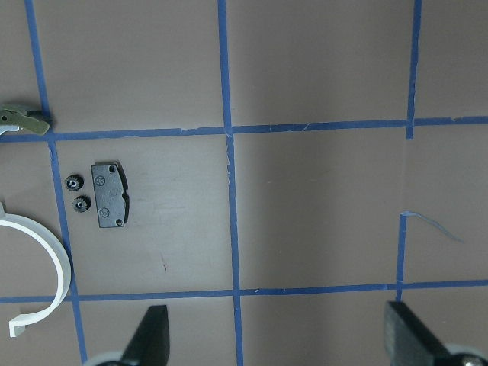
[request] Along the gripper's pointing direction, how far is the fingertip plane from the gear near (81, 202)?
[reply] 32.3 cm
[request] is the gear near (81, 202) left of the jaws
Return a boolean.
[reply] true
